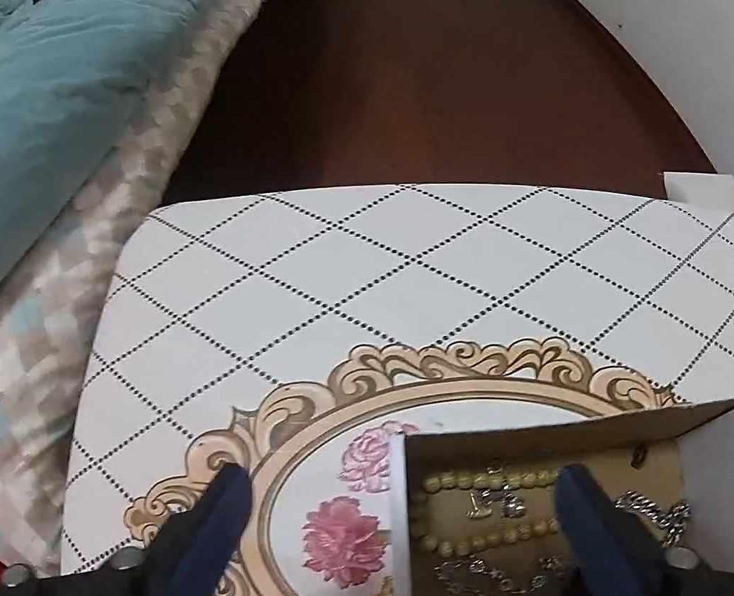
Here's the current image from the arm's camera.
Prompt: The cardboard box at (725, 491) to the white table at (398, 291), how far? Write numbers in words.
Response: Twenty-three centimetres.

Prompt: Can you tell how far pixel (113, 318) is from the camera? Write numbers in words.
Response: Twenty-eight centimetres.

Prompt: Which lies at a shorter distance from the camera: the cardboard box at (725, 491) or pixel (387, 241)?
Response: The cardboard box at (725, 491).

